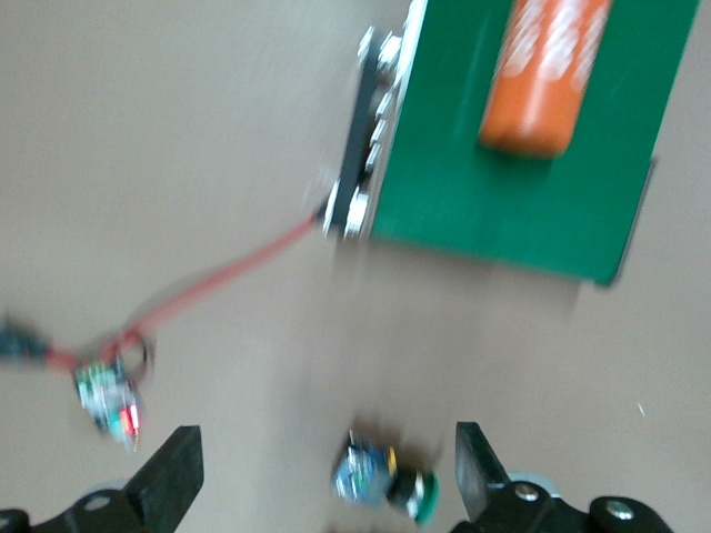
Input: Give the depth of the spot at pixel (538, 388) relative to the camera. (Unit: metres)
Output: Depth: 0.340 metres.
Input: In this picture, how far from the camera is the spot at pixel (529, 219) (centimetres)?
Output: Its depth is about 25.0 centimetres.
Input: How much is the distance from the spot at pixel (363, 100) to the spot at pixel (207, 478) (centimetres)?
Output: Estimated: 30.5 centimetres.
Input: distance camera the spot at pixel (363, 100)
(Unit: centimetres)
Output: Looks like 25.4 centimetres.
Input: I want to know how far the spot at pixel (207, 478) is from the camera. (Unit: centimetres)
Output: Depth: 33.9 centimetres.
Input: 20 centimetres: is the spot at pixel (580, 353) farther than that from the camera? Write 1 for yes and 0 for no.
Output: 1
